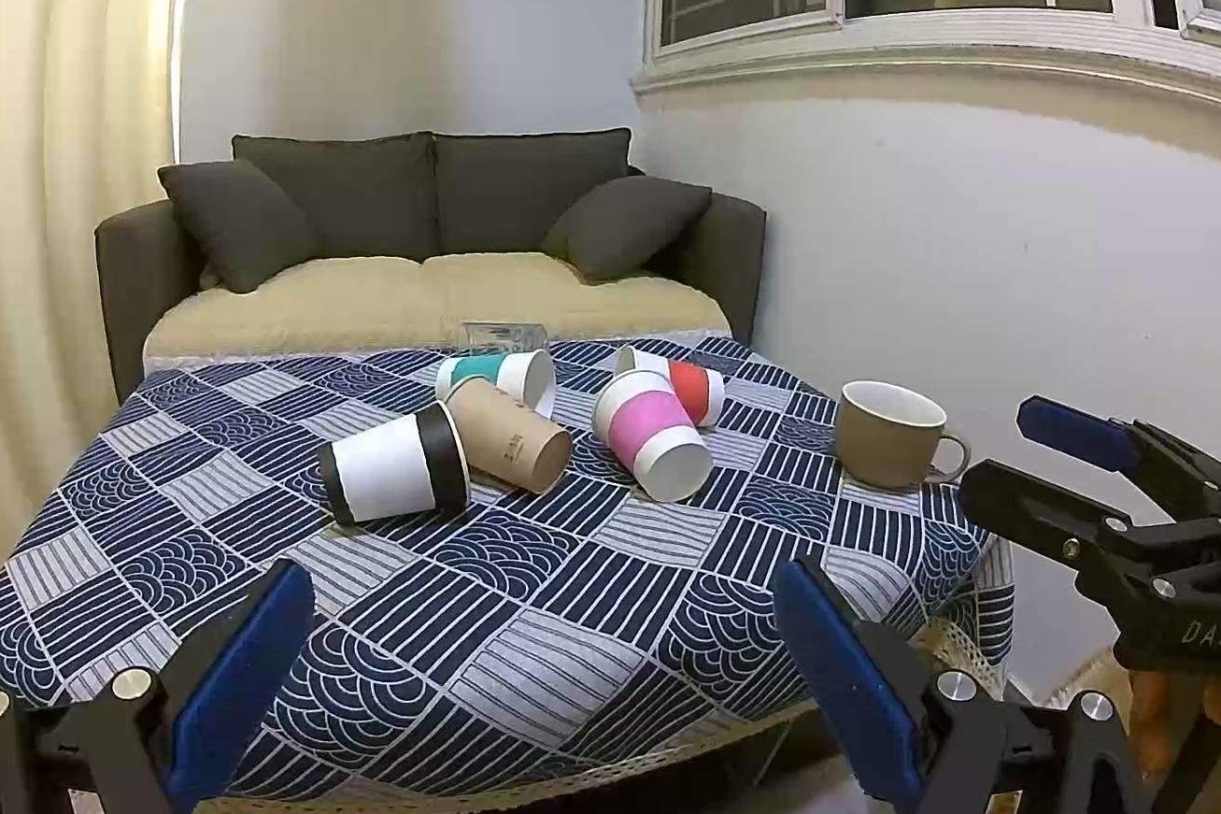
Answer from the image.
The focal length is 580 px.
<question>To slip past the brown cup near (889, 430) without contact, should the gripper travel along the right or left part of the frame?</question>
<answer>Left.</answer>
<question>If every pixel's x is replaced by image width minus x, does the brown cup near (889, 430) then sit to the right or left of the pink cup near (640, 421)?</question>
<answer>Left.</answer>
